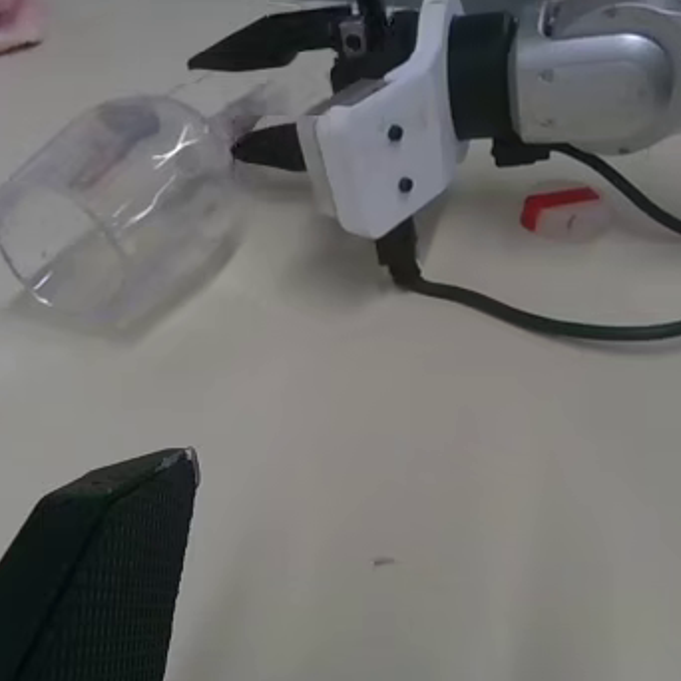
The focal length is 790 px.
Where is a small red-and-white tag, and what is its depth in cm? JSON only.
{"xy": [562, 210], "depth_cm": 34.8}
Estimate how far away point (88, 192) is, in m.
0.29
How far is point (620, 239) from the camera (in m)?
0.36
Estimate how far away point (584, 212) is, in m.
0.35
